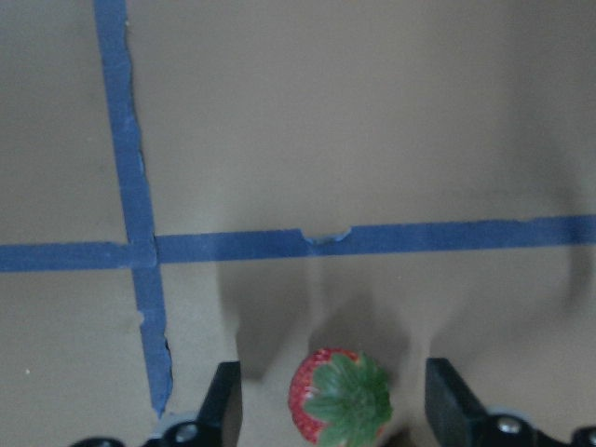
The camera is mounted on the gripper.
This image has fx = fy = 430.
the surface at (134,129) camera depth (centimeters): 14.0
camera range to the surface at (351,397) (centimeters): 12.9
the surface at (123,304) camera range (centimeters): 15.3
